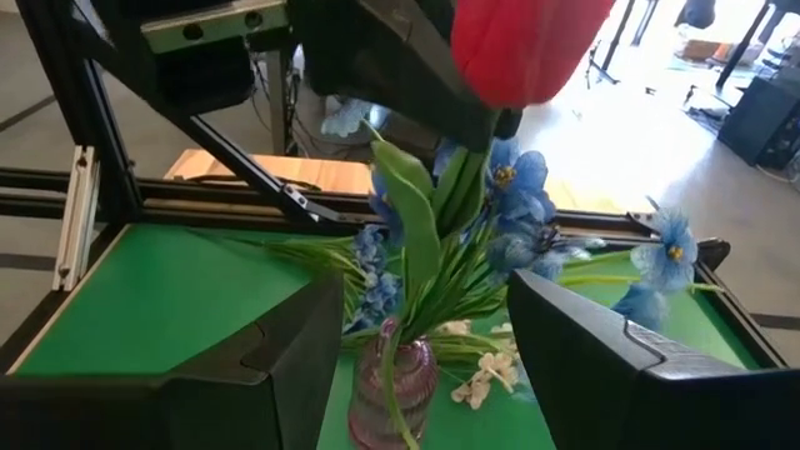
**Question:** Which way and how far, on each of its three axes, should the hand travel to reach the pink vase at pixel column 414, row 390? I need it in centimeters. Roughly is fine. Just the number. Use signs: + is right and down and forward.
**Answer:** [+0, +15, +12]

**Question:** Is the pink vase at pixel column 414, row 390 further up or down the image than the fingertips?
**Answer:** down

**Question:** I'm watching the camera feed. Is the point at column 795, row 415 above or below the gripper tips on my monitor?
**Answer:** below

